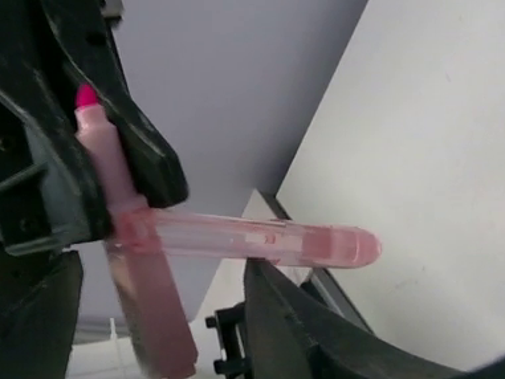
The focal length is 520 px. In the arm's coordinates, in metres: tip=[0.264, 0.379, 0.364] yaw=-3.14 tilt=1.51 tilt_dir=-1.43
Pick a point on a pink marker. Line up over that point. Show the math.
Pink marker: at (162, 339)
Going straight down, the gripper lands at: (160, 264)
Offset right in the image ≈ 0.012 m
Offset up in the image ≈ -0.025 m
Image right, in the arm's axes = (cos(yaw), sin(yaw)) = (cos(-3.14), sin(-3.14)) = (-1.000, -0.002)
Image up, in the arm's axes = (-sin(yaw), cos(yaw)) = (0.002, -1.000)
Move = offset right × image right + offset up × image up = 0.012 × (-1.000, -0.002) + (-0.025) × (0.002, -1.000) = (-0.012, 0.025) m
Goal = tip + move = (0.264, 0.379) + (-0.012, 0.025) = (0.252, 0.404) m
Length of the move = √((-0.012)² + 0.025²) = 0.028 m
Lined up before the move (within 0.02 m)? 0.028 ≥ 0.02, so no
